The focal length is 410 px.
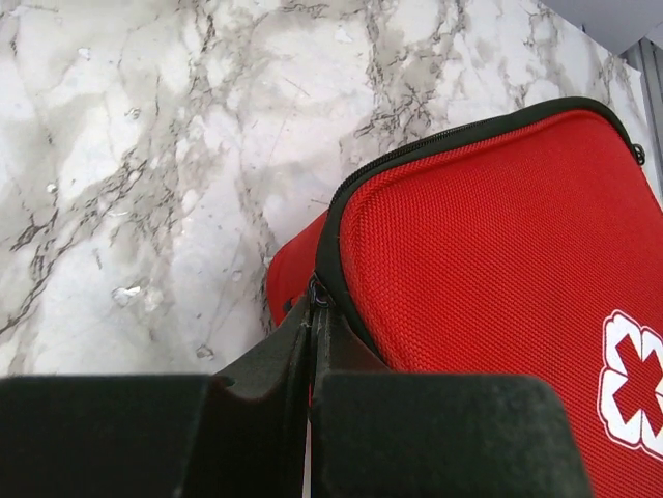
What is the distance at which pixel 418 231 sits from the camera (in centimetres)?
14.0

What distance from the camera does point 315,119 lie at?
0.26 m

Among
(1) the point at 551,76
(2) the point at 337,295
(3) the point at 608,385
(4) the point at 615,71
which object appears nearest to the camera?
(2) the point at 337,295

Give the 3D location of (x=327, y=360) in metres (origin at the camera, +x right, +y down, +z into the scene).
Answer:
(-0.002, 0.023, 0.086)

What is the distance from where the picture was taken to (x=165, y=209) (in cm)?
20.5

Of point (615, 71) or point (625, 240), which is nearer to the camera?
point (625, 240)

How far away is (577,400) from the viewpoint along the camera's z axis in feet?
0.49

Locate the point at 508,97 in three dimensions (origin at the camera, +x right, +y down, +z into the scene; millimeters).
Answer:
(158, -144, 368)

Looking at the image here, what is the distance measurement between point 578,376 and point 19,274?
0.23 m

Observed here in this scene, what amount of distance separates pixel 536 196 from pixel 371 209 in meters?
0.09

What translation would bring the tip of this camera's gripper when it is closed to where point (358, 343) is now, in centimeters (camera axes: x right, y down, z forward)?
(1.3, 0.3, -5.1)

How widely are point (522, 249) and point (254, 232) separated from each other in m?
0.13

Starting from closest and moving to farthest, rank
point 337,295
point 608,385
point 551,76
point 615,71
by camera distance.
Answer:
point 337,295
point 608,385
point 551,76
point 615,71

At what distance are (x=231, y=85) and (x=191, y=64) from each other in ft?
0.08

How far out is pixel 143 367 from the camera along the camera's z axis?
0.590 feet

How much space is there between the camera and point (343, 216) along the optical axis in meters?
0.13

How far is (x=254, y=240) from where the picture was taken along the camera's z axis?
0.22 metres

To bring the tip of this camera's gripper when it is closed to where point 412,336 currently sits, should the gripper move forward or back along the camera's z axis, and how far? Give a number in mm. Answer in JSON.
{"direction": "back", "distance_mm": 22}

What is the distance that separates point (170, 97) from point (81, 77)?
4.3cm

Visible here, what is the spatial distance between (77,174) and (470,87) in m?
0.30

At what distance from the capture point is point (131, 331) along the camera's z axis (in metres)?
0.18

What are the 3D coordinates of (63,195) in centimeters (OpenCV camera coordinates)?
(-12.6, -2.7, 18.7)

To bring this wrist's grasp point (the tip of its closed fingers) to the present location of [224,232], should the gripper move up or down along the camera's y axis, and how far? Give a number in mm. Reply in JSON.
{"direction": "up", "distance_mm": 30}

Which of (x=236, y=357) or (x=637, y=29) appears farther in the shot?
(x=637, y=29)

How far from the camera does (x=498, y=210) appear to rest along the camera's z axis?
16.1 cm

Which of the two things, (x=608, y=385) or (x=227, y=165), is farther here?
(x=227, y=165)

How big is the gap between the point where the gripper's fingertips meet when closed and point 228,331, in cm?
7.1
